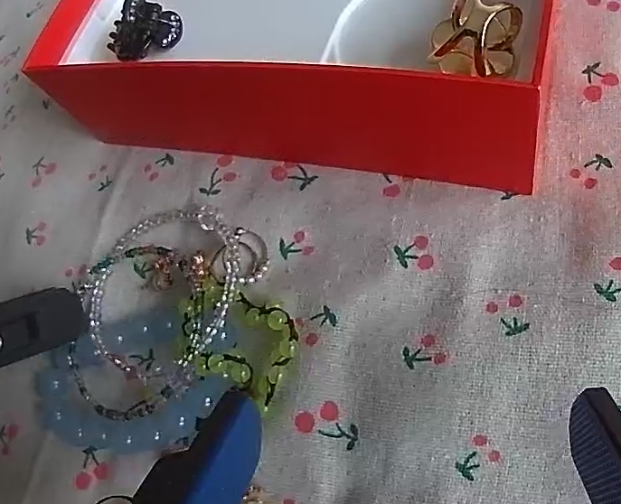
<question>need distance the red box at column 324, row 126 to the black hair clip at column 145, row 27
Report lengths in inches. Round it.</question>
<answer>3</answer>
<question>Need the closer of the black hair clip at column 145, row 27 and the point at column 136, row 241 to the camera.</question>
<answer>black hair clip at column 145, row 27</answer>
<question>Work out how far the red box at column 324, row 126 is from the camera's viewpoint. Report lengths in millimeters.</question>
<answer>158</answer>
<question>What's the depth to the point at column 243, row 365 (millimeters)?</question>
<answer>162</answer>
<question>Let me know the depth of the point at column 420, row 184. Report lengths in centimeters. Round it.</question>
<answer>17</answer>
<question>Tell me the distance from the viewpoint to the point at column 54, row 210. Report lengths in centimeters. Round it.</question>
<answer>22</answer>
